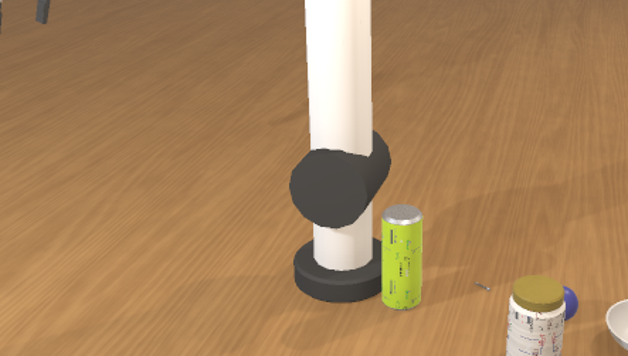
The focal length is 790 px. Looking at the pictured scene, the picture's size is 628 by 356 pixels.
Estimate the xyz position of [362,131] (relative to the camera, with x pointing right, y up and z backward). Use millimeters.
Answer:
(62, 60, -1019)

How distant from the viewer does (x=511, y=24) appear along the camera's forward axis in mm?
2463

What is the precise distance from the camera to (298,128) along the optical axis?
168.0 centimetres

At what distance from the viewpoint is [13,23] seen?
8.447 ft

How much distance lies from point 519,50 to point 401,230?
52.90 inches

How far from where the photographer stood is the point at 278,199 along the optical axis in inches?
54.27

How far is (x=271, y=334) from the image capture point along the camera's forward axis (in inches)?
40.60

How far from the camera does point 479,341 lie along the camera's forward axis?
991mm

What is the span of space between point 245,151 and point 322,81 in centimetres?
61.0

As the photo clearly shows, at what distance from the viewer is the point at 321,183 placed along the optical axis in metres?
1.027

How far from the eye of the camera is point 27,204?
139.8 centimetres

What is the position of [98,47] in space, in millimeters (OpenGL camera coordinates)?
(-597, 367, -2297)

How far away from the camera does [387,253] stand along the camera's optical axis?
1030mm

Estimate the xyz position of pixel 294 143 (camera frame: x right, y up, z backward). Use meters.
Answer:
(-0.038, 0.068, -1.602)

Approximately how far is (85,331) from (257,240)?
0.291 meters
